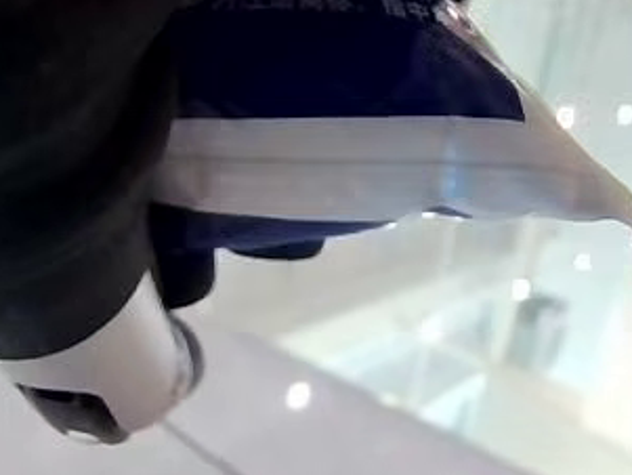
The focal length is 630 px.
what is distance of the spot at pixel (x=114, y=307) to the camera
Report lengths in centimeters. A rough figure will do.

9

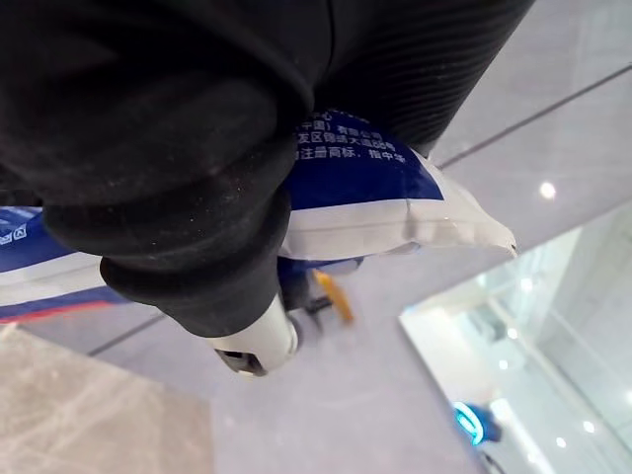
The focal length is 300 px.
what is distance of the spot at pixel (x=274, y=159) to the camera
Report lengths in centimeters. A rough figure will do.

6

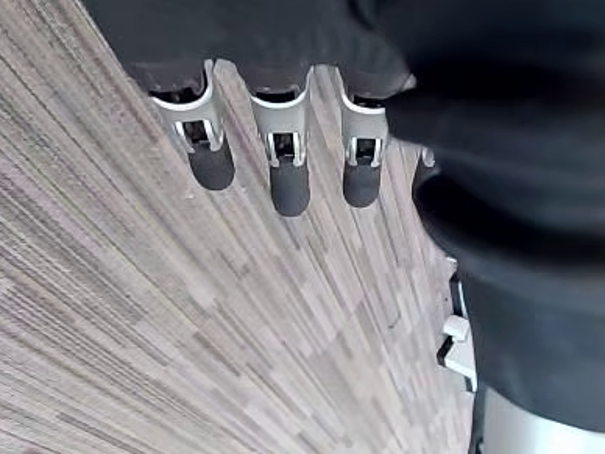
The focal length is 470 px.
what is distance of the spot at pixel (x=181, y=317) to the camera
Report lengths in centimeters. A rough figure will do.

87

